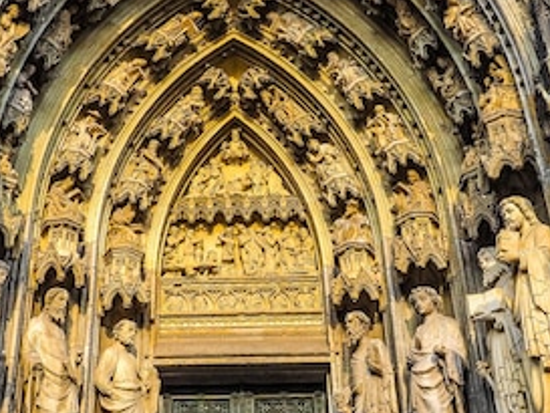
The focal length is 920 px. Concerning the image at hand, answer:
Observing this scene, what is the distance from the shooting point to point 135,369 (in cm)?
793

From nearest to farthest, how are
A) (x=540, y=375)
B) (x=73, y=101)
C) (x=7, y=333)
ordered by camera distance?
(x=540, y=375) < (x=7, y=333) < (x=73, y=101)

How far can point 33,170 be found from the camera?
8.38m

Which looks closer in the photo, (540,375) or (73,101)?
(540,375)

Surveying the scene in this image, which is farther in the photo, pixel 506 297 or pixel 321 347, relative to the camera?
pixel 321 347

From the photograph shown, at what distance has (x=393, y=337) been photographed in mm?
8120

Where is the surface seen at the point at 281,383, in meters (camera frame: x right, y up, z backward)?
(0.05, -1.67, -8.67)

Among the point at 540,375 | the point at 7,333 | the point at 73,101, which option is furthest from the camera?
the point at 73,101

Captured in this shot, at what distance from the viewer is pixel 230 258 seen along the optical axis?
939 cm

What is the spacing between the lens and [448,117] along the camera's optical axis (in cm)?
850

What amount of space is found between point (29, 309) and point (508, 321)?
12.8ft

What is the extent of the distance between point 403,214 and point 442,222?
1.20 feet

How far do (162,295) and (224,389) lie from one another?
44.5 inches

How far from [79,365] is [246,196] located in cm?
284

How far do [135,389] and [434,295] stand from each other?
8.76 feet

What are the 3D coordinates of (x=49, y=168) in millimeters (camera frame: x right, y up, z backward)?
(-2124, 360, -8535)

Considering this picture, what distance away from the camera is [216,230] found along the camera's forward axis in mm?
9580

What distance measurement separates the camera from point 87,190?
28.9ft

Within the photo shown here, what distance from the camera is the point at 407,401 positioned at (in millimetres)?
7647

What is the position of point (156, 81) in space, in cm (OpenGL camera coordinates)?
(-126, 132, -968)

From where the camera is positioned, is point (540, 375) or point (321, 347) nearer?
point (540, 375)

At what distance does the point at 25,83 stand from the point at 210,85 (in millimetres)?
2393

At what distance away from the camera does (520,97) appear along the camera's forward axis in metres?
7.15
